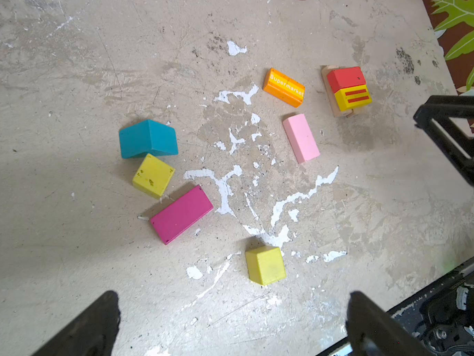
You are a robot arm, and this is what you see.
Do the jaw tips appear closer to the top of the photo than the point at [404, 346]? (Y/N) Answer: Y
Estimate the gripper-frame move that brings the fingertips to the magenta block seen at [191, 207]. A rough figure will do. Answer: left: 4 centimetres, then down: 5 centimetres, then forward: 14 centimetres
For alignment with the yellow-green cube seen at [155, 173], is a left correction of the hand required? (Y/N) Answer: Y
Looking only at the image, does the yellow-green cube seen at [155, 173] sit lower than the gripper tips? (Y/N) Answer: N
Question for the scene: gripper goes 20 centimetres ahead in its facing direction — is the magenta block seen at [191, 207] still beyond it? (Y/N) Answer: N
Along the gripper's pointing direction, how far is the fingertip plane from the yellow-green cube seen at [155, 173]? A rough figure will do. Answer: 14 centimetres
